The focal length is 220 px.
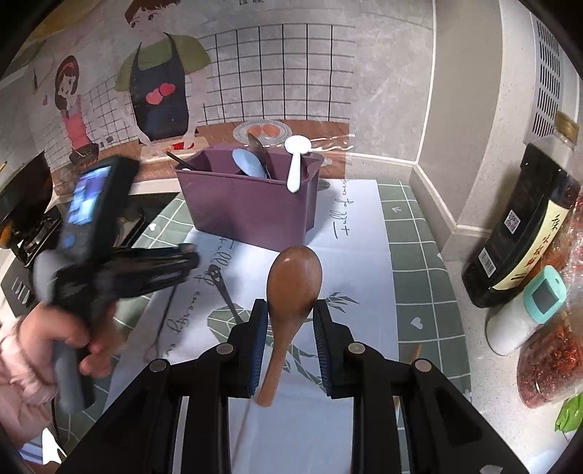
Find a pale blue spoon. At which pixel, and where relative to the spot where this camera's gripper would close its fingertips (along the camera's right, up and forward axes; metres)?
(247, 162), offset (-0.055, 0.145, 0.138)

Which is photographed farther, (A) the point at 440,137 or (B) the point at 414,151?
(B) the point at 414,151

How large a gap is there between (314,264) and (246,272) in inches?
6.04

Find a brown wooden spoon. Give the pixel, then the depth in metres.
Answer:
[293, 279], 0.131 metres

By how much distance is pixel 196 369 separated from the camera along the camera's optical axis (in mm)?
62

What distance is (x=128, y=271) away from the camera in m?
0.121

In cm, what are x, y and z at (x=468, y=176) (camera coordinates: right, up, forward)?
(23.2, 9.2, 21.3)

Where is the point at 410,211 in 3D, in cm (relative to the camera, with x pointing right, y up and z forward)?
(19.6, 6.0, 32.6)

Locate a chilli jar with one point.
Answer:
(550, 364)

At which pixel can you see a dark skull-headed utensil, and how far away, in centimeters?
(220,287), 25.9 centimeters

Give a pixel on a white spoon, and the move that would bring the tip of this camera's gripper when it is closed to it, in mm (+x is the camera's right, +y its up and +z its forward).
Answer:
[297,156], offset (7, 142, 116)

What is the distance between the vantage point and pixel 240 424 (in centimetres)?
14.9

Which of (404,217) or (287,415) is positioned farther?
(404,217)

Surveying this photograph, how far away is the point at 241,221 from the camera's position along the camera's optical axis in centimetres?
28.0

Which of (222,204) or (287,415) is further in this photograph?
(222,204)

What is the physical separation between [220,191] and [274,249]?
0.333 ft

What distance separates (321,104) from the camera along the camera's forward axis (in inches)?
13.33

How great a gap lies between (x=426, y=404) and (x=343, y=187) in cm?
39.2

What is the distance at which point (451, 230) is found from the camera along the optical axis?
0.248 m

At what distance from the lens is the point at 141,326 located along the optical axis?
214 mm

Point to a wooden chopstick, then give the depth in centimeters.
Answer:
(417,352), 18.8 centimeters

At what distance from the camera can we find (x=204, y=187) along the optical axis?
10.27 inches

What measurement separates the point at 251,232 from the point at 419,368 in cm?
25.6
